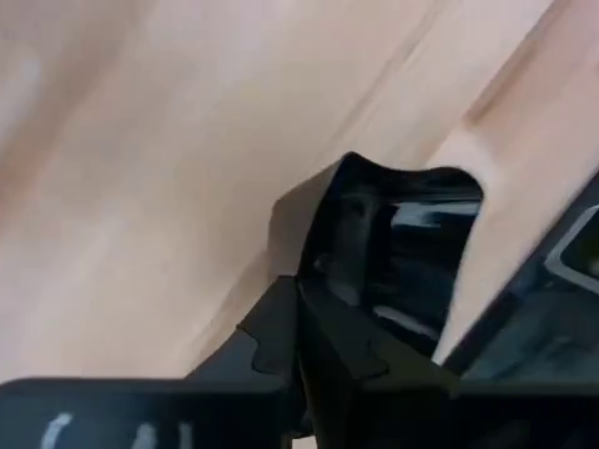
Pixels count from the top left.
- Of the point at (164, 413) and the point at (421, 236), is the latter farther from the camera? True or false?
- True
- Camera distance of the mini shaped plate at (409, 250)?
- 0.141 m
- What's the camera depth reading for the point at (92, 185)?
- 0.122 m
